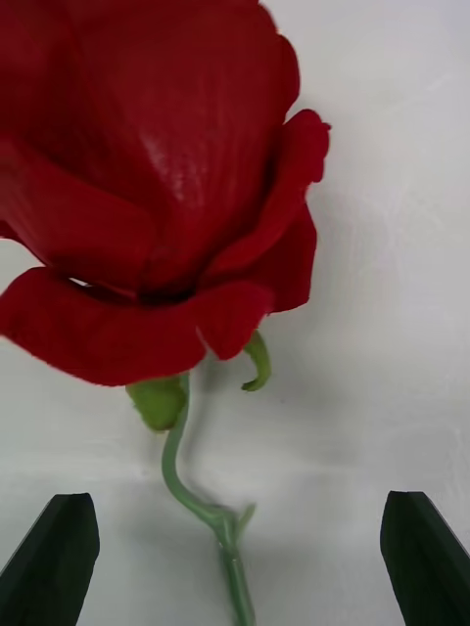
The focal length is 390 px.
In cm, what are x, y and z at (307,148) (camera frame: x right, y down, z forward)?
(1.5, -3.2, 7.3)

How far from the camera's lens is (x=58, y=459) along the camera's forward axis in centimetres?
12.6

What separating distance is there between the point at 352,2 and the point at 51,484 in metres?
0.17

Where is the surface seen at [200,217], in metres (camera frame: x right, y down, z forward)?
(-0.005, -0.016, 0.063)

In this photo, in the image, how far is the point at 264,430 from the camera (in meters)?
0.12

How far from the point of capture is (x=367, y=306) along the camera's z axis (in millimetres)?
114

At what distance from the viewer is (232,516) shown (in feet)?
0.41

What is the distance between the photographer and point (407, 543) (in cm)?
8.7

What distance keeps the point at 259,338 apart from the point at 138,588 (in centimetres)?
9.6

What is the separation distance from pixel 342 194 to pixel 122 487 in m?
0.12

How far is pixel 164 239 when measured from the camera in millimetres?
64

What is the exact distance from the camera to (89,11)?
0.174ft

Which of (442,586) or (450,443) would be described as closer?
(442,586)

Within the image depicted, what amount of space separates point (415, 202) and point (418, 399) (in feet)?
0.19

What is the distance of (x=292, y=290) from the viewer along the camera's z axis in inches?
3.57

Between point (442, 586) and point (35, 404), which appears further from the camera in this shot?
point (35, 404)

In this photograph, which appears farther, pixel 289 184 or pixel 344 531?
pixel 344 531

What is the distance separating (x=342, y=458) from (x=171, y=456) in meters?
0.05

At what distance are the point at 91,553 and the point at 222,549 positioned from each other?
4.3cm

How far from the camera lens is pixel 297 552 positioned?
12.5 cm

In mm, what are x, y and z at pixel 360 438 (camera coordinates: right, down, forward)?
(41, 39, 119)
